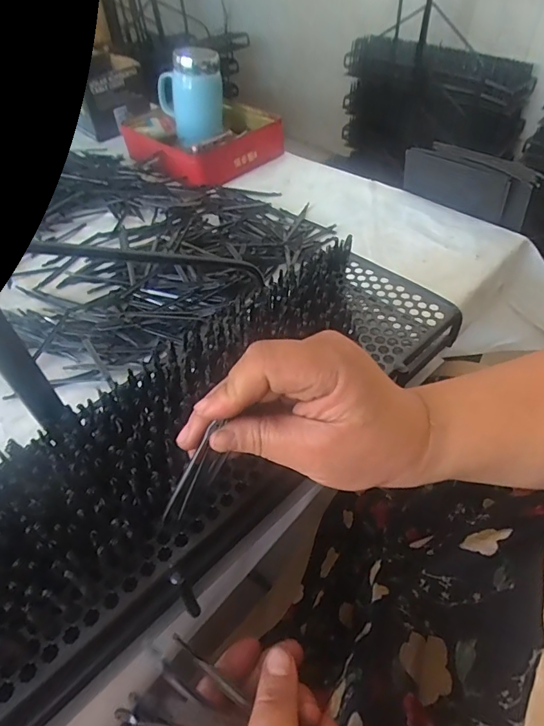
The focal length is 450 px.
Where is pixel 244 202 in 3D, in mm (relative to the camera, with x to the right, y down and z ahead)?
(-41, -242, 679)

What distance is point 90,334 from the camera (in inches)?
18.96

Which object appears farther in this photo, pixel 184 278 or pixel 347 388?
pixel 184 278

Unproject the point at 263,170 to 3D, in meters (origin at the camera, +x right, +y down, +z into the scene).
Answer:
(-0.015, -0.322, 0.751)

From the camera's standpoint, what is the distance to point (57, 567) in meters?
0.230

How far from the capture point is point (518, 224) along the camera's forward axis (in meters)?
0.600

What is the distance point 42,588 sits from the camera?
0.223m

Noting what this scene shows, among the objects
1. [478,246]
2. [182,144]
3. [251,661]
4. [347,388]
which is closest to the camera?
[347,388]

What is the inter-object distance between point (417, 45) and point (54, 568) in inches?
64.72

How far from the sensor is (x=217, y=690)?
0.242 metres

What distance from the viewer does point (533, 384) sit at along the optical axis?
268 mm

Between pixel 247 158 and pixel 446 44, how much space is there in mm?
994

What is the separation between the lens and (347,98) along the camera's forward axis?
156.9 centimetres

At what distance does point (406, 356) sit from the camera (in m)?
0.358

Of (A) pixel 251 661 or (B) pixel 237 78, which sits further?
(B) pixel 237 78

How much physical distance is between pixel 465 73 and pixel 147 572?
157.4 centimetres

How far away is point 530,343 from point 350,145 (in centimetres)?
130.9

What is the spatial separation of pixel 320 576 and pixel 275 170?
633 mm

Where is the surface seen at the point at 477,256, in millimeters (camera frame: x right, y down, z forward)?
(258, -133, 562)

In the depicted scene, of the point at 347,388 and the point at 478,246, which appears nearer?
the point at 347,388

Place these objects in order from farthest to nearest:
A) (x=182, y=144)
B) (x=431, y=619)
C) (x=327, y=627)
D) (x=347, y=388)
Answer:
(x=182, y=144) > (x=327, y=627) > (x=431, y=619) > (x=347, y=388)

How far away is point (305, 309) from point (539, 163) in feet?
4.303

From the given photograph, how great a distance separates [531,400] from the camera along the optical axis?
0.261 m
